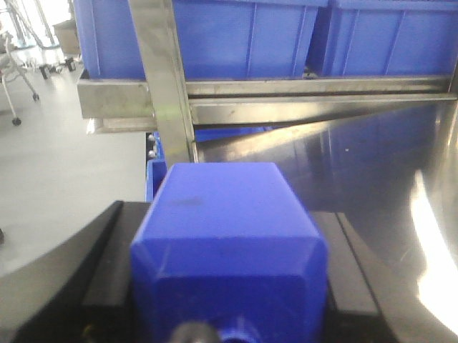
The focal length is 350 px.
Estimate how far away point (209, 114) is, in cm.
65.2
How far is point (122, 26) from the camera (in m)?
0.617
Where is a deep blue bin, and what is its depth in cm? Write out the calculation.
Location: (230, 251)
Edge pixels: (131, 252), (326, 252)
Size in pixels = 326 - 131 = 195 px
Physical size ≈ 4.0 cm
Depth = focal length * physical size / size in pixels = 350 * 4.0 / 195 = 7.2 cm
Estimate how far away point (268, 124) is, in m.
0.692
